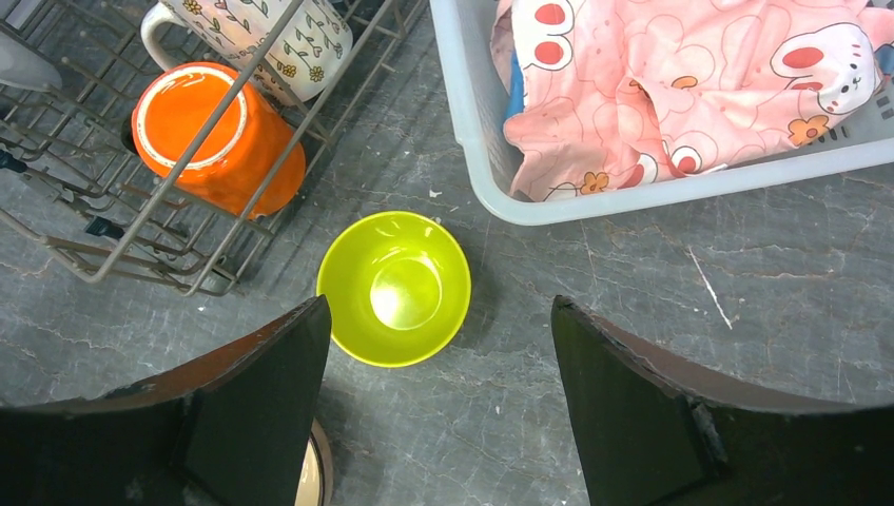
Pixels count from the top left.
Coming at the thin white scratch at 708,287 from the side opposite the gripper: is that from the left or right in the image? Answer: right
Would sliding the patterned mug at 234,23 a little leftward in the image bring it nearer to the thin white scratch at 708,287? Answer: no
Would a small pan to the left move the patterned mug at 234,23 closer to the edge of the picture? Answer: no
